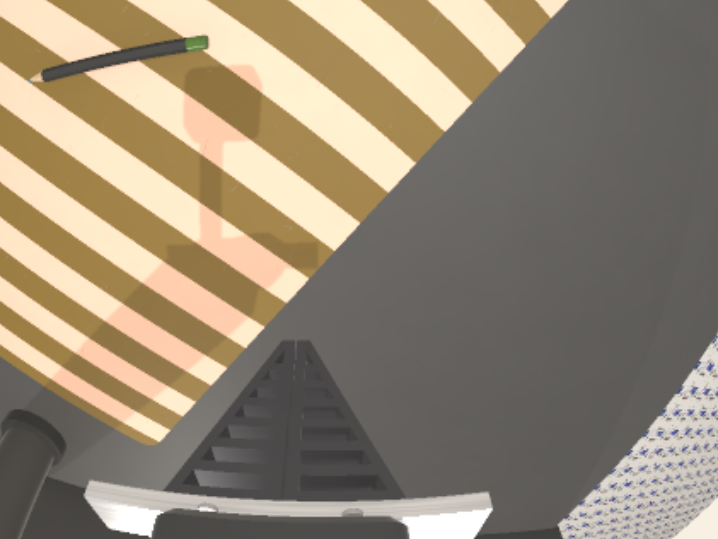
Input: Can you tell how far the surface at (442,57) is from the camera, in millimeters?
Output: 265 millimeters.
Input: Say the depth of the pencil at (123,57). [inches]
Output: 9.1 inches.
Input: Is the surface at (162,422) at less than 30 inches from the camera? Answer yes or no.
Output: Yes.
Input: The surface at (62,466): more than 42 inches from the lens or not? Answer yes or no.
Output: No.
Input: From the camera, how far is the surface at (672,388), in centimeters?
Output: 47.1 centimeters.
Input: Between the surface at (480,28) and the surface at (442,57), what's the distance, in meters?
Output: 0.035 meters.
